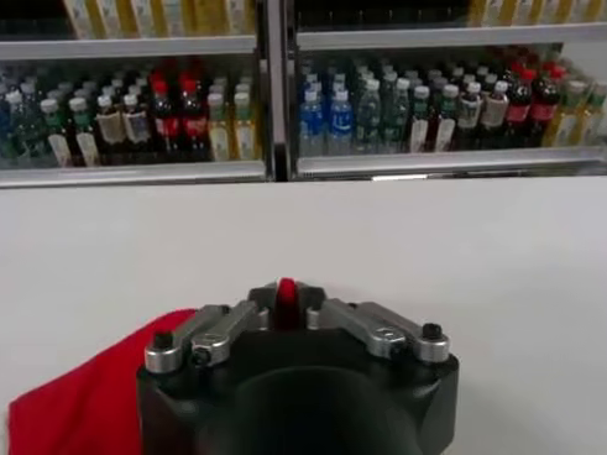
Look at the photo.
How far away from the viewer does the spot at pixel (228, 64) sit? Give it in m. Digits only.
1.224
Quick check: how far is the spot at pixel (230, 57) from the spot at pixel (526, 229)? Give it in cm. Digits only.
114.8
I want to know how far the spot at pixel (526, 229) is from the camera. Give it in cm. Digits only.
25.8
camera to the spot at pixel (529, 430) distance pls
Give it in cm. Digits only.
15.8
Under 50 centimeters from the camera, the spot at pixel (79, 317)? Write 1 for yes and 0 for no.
1
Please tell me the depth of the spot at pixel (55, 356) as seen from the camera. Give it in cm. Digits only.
18.4
